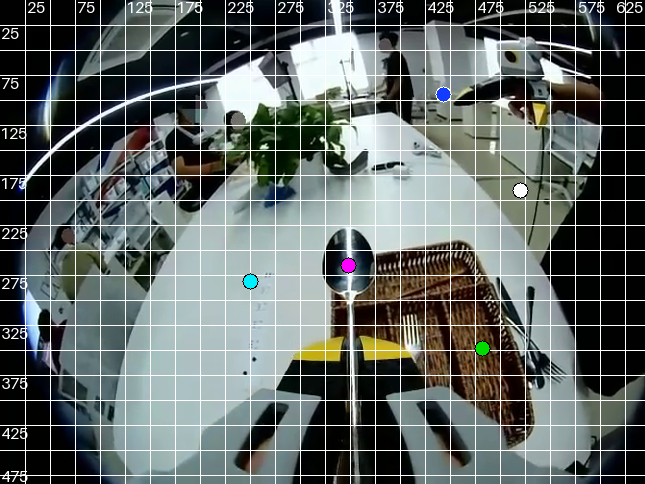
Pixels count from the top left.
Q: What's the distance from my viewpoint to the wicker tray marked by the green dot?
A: approx. 24.5 centimeters
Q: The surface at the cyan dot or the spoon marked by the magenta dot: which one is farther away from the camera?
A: the surface at the cyan dot
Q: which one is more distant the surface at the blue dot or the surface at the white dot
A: the surface at the blue dot
